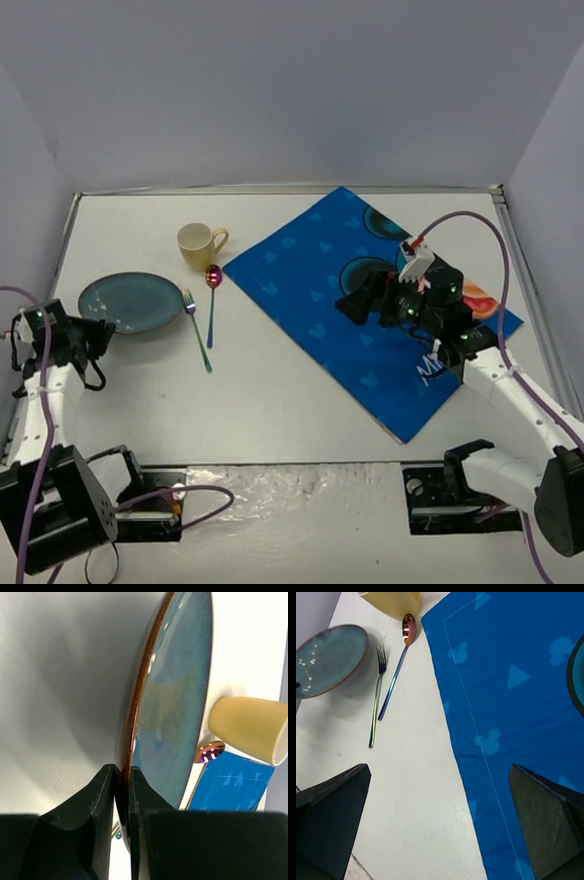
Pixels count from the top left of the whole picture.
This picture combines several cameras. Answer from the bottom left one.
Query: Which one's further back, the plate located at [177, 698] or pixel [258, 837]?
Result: plate located at [177, 698]
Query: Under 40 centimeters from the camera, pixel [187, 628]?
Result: yes
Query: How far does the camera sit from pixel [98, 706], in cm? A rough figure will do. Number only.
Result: 23
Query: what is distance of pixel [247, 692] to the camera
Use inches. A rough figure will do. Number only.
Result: 17
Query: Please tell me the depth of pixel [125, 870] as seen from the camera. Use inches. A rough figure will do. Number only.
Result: 14
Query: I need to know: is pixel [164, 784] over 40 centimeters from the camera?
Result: no
